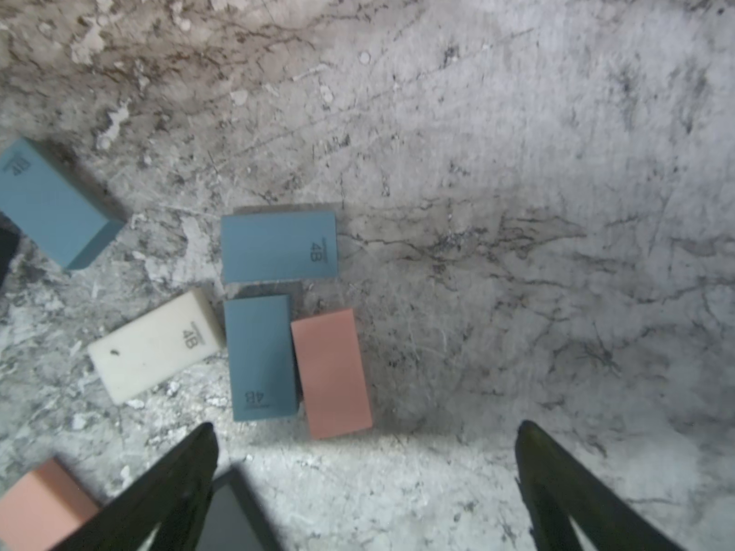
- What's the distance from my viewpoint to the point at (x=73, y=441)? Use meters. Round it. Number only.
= 0.13
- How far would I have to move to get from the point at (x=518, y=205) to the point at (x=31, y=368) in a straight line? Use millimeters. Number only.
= 215
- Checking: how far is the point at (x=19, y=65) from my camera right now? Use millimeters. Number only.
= 125
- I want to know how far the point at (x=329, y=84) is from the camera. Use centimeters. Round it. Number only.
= 13
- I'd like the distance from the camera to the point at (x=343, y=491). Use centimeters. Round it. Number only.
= 13
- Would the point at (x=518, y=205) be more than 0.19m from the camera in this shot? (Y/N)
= N.
